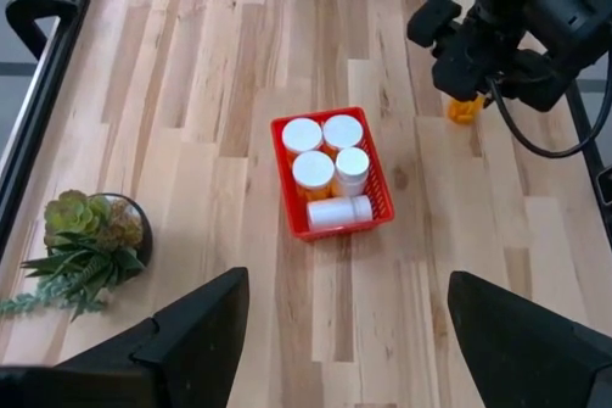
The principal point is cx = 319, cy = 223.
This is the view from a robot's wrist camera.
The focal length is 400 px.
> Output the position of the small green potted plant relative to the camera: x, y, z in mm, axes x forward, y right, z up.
[368, -206, -6]
